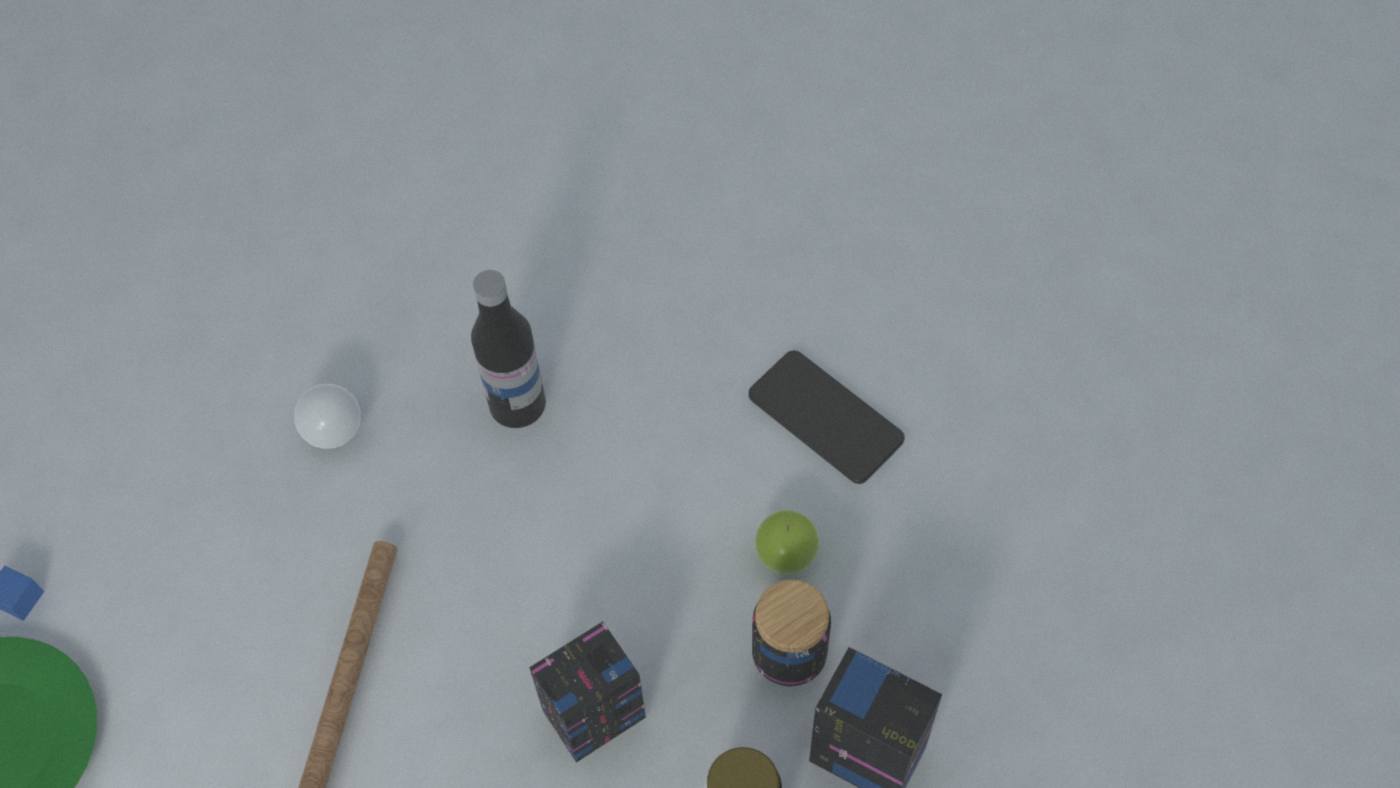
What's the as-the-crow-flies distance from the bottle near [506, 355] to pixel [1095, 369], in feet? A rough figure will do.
2 feet
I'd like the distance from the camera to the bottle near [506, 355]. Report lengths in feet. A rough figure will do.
5 feet
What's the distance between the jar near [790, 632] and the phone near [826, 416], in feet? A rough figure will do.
1 foot
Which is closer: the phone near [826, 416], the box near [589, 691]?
The box
